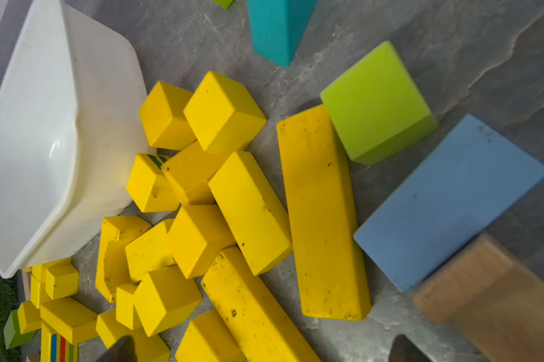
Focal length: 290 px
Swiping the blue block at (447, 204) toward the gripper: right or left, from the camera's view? Left.
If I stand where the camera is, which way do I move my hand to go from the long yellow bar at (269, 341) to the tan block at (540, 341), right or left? Right.
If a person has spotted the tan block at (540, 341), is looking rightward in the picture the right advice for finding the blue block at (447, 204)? No.
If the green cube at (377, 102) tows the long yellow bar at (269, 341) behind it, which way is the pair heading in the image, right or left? Right.
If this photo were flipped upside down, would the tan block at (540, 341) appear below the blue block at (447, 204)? No.
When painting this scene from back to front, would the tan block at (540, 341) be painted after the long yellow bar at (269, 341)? Yes.
